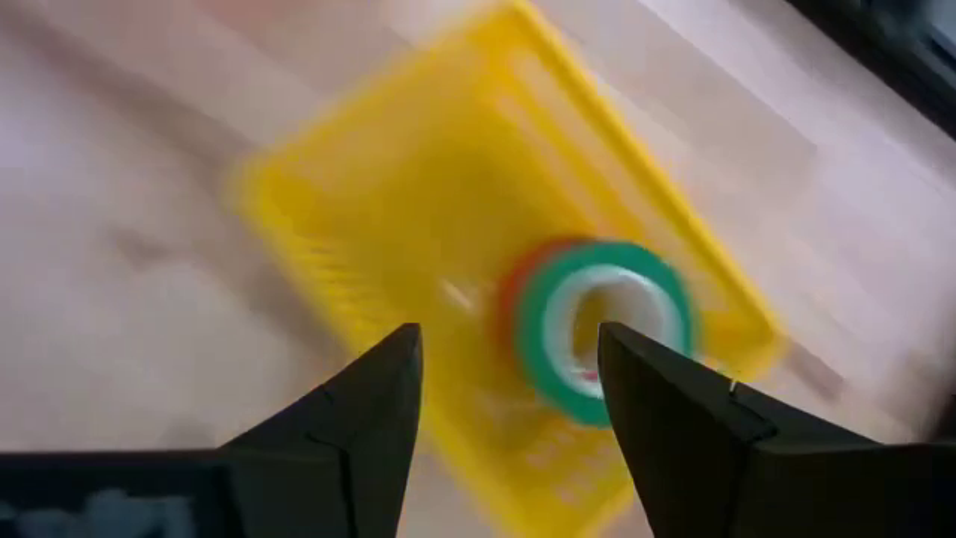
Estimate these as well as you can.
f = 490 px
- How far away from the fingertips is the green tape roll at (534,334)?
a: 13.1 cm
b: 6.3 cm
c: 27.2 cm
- b
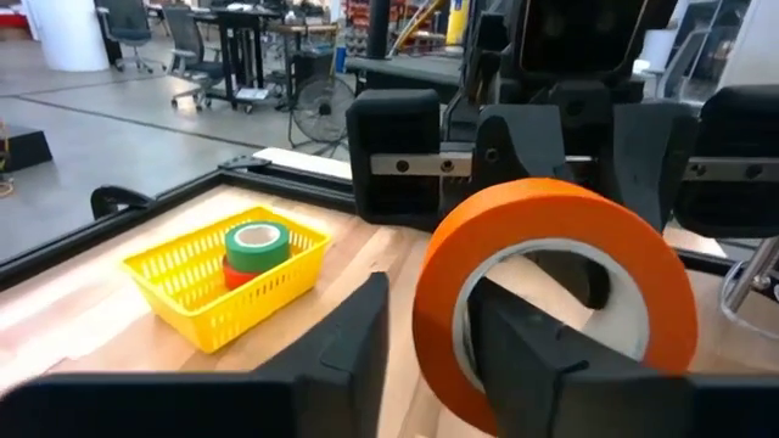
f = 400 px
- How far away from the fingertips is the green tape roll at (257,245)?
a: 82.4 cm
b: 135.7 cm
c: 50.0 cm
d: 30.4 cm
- d
